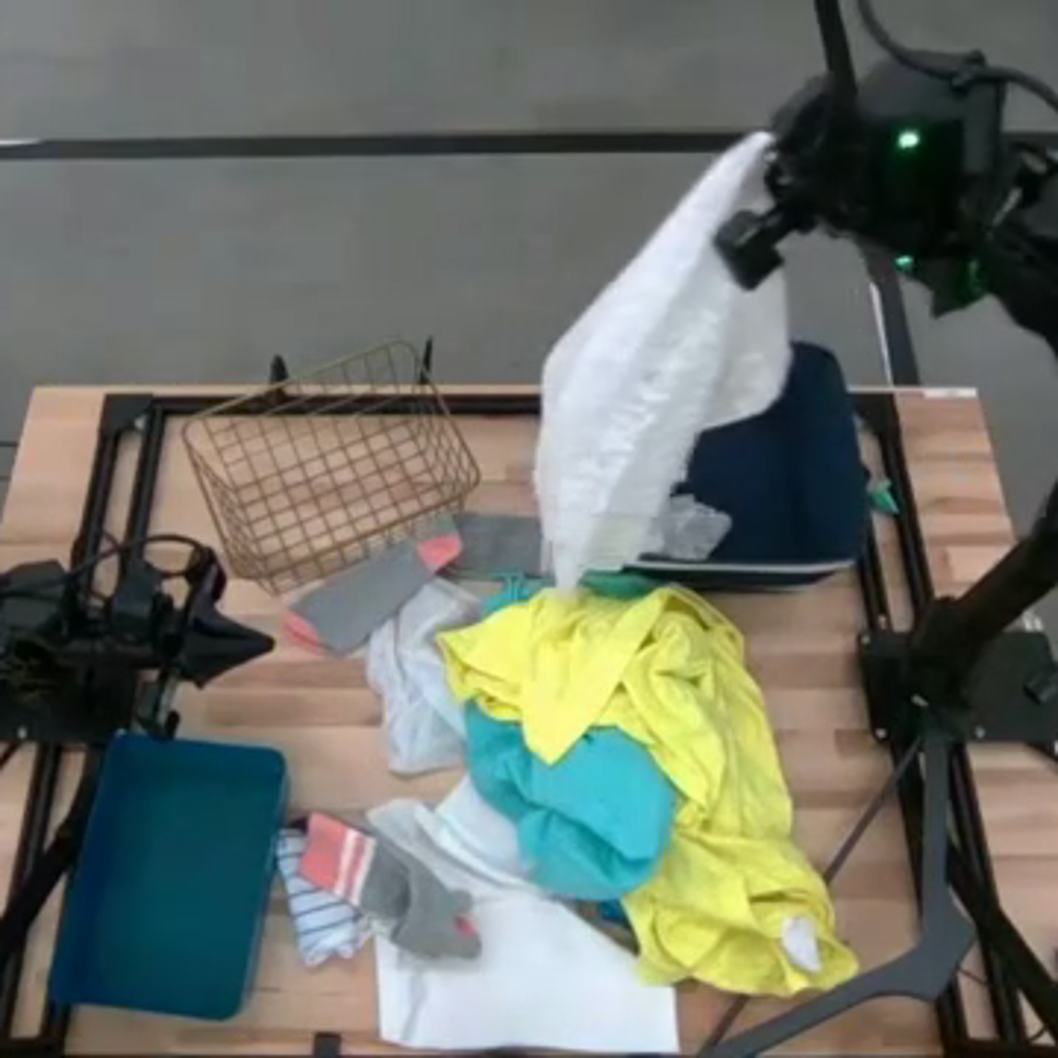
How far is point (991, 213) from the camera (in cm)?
52.1
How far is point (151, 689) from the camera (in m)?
0.79
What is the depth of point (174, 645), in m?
0.83
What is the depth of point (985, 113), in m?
0.50
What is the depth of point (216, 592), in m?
0.92
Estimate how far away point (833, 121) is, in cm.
58.3
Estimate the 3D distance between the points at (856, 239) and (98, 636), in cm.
69.2
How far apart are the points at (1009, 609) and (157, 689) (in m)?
0.73
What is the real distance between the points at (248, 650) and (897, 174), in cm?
62.4
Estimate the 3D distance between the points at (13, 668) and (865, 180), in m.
0.80
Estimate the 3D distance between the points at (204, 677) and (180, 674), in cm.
2.8
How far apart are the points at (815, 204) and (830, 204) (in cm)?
1.7
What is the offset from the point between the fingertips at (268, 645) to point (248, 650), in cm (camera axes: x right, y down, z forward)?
-1.7, 0.5, -0.6
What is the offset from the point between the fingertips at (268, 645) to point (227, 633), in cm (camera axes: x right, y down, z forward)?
-3.7, -1.1, -0.1
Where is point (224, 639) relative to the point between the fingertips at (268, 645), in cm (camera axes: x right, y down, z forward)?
-4.3, -0.4, 1.0
